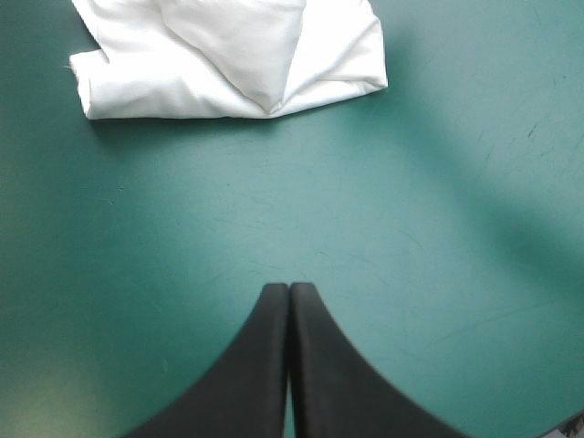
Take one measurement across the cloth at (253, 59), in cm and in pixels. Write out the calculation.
Real span ≈ 28.2 cm
Edge pixels: (70, 59), (383, 59)
Apparent span = 383 − 70 = 313 px
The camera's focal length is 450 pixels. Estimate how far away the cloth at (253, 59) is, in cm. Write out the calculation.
Distance = focal length × real span ÷ apparent span = 450 × 28.2 ÷ 313 = 40.5 cm
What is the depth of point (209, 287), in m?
0.360
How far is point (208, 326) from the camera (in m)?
0.351
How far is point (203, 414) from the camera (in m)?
0.064
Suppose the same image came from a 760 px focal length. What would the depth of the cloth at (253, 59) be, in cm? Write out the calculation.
Distance = focal length × real span ÷ apparent span = 760 × 28.2 ÷ 313 = 68.5 cm
